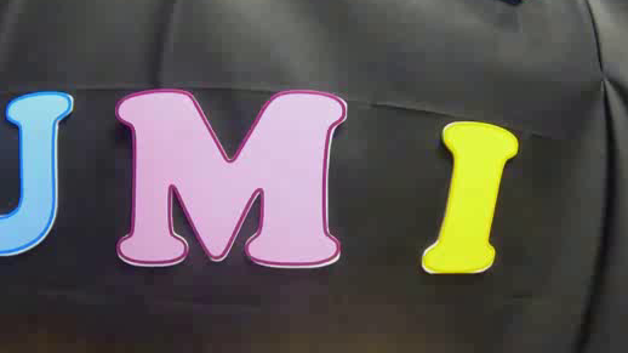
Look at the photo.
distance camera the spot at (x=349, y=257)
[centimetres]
Approximately 63 centimetres.

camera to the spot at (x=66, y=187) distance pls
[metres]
I'd say 0.54 metres.

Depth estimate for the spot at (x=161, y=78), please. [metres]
I'd say 0.57 metres.

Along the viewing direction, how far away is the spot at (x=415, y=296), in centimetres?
It's 67 centimetres away.

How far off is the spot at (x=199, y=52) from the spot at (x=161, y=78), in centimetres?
Around 7 centimetres.

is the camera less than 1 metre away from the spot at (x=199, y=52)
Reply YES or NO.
YES

